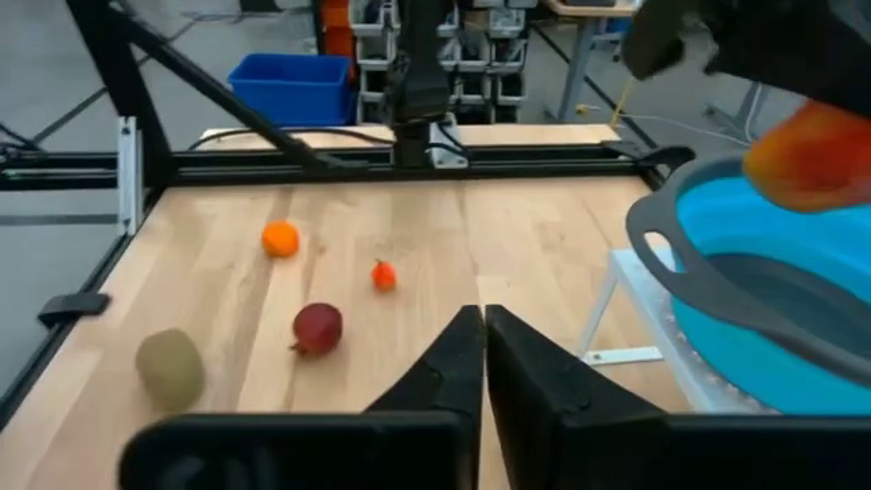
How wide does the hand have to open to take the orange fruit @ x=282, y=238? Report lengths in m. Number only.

0.042

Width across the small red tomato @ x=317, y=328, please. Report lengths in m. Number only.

0.045

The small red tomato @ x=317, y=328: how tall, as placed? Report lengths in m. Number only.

0.042

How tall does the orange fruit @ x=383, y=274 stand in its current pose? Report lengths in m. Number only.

0.026

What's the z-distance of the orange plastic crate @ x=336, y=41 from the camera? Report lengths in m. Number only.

2.505

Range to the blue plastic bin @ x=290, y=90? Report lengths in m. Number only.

2.196

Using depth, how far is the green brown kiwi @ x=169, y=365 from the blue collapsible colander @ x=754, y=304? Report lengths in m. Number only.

0.409

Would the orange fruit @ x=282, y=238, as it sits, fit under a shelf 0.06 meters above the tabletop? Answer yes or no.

yes

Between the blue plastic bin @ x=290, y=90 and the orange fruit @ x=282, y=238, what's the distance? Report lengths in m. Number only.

1.919

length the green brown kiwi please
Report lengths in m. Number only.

0.067

